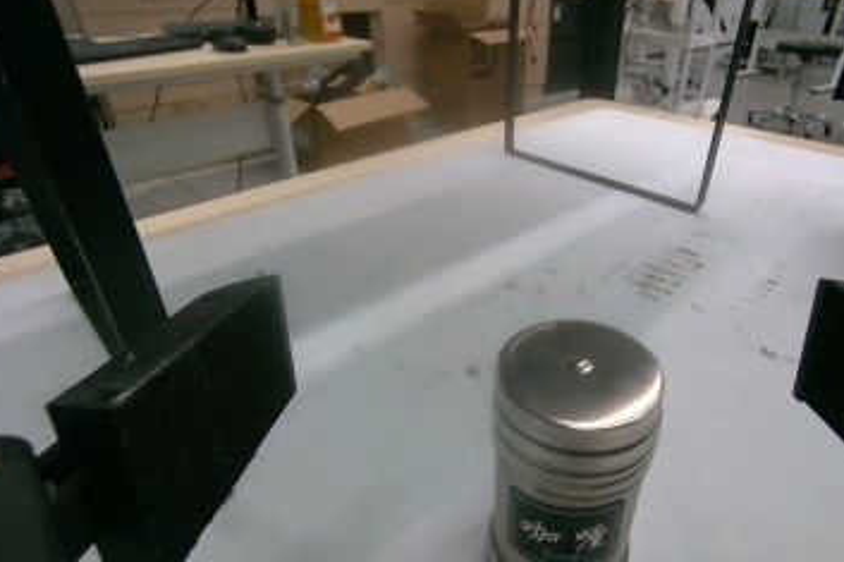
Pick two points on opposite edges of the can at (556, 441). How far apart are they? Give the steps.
Actual size ~ 3.7 cm
Endpoints: (496, 439), (656, 445)
Size in the image = sqrt((656 - 496)**2 + (445 - 439)**2) = 160 px
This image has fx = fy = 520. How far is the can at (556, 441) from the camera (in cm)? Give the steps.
Distance = focal length * actual size / size in the image = 520 * 3.7 / 160 = 12.0 cm
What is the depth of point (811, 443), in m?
0.207
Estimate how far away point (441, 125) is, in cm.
289.3
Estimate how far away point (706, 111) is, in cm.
292.9
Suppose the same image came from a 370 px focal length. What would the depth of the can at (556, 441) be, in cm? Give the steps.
Distance = focal length * actual size / size in the image = 370 * 3.7 / 160 = 8.6 cm
